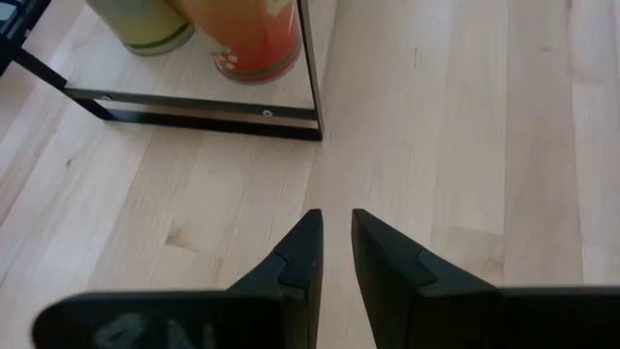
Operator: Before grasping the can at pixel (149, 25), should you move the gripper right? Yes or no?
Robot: No
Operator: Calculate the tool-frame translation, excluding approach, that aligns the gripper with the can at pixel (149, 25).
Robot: You'd move 0.123m left and 0.076m up.
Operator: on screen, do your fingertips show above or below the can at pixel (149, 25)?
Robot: The fingertips appear below the can at pixel (149, 25) in the shot.
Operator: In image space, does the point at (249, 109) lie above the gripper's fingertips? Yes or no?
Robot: Yes.
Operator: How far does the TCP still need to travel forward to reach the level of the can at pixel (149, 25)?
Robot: 0.143m ahead.
